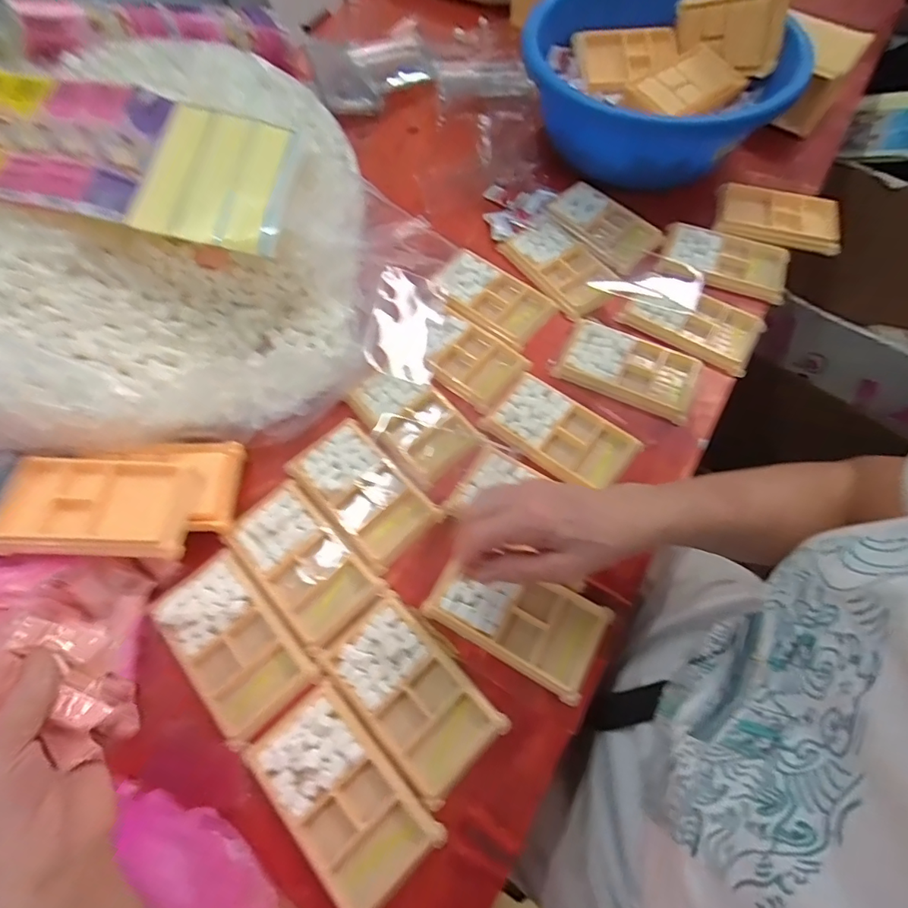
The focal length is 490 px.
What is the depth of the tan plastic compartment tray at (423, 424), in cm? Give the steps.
Edges: (368, 376), (458, 468)
Real size ≈ 12.5 cm
Size in pixels = √((458 - 368)² + (468 - 376)²) = 129 px
Distance from the camera = focal length · real size / size in pixels = 490 · 12.5 / 129 = 47.5 cm
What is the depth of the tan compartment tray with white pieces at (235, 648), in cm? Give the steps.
Edges: (178, 582), (278, 715)
Real size ≈ 13.3 cm
Size in pixels = √((278 - 178)² + (715 - 582)²) = 166 px
Distance from the camera = focal length · real size / size in pixels = 490 · 13.3 / 166 = 39.3 cm
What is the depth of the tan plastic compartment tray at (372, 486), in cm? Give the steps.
Edges: (314, 443), (410, 546)
Real size ≈ 12.9 cm
Size in pixels = √((410 - 314)² + (546 - 443)²) = 141 px
Distance from the camera = focal length · real size / size in pixels = 490 · 12.9 / 141 = 44.8 cm
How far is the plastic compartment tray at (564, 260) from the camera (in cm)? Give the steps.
Edges: (521, 229), (602, 305)
Real size ≈ 12.7 cm
Size in pixels = √((602 - 521)² + (305 - 229)²) = 111 px
Distance from the camera = focal length · real size / size in pixels = 490 · 12.7 / 111 = 56.1 cm
